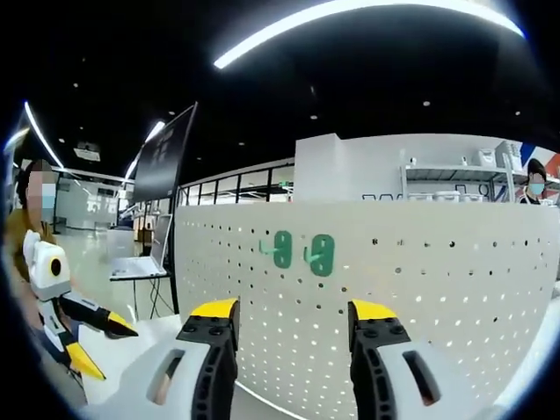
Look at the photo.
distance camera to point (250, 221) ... 10 inches
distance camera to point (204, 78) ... 72 inches
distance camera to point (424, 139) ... 76 inches
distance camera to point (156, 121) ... 100 inches
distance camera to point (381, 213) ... 6 inches
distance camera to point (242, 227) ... 10 inches
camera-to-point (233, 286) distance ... 10 inches
